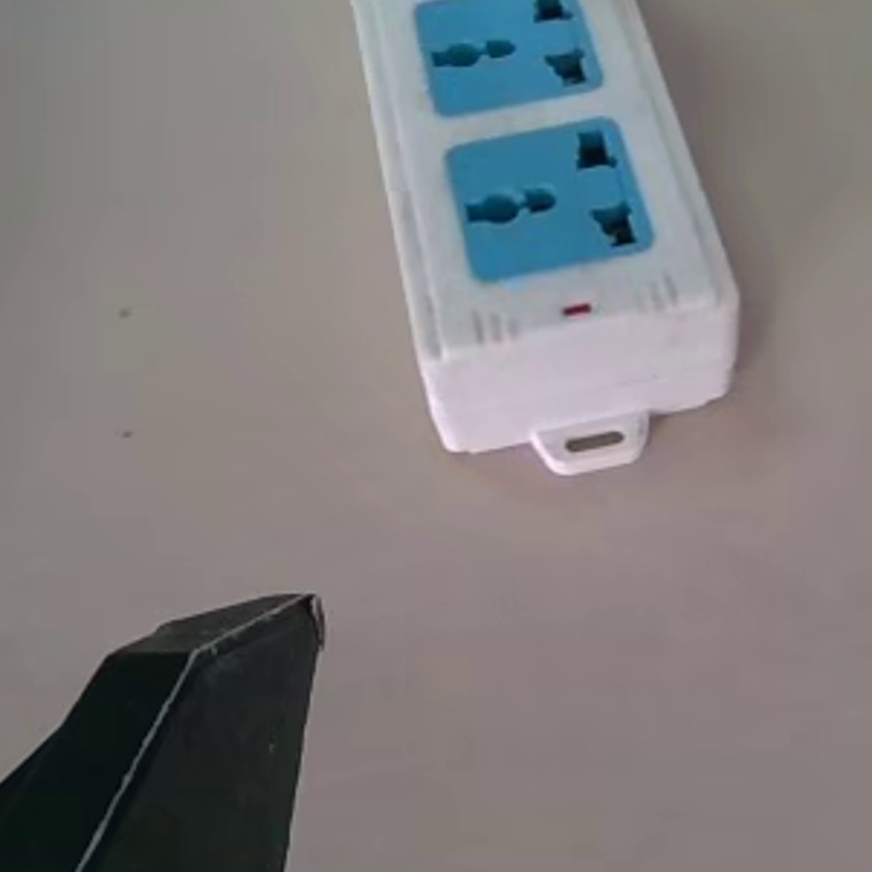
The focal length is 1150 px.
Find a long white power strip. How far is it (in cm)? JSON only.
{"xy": [563, 256], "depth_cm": 20.5}
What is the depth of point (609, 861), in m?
0.20
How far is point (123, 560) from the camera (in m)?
0.22
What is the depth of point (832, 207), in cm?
25.6
